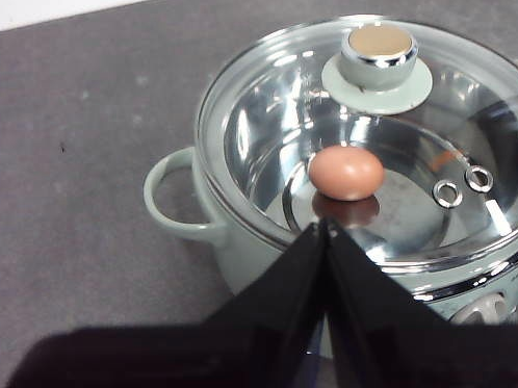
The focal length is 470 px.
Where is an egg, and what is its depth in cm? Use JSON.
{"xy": [347, 174], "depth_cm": 34.6}
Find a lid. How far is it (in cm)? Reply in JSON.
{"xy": [493, 132], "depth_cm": 35.2}
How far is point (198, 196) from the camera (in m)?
0.294
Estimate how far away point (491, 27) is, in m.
0.646
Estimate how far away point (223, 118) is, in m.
0.330
